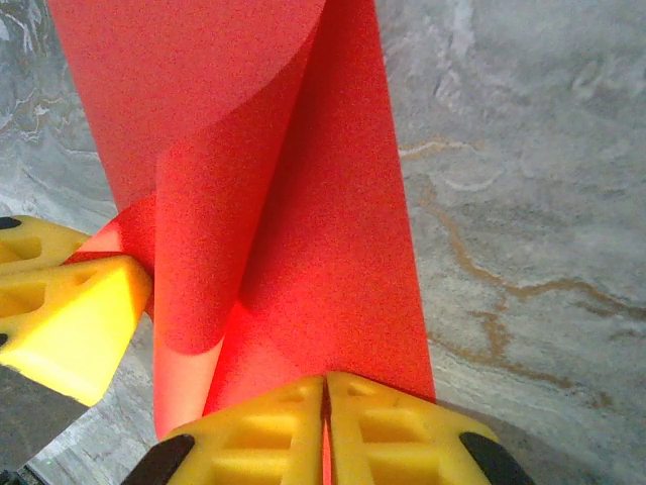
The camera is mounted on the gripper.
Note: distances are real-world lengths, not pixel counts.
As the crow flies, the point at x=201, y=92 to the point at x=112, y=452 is 20.6 cm.
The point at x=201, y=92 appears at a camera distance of 9.0 cm.
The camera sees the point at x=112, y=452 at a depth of 20.8 cm.
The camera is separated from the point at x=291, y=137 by 7.7 cm.
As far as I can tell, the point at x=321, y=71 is 7.0 cm from the camera.
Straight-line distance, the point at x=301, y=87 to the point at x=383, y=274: 3.8 cm.
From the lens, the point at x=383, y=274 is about 7.5 cm away.
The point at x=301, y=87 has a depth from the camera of 7.3 cm.
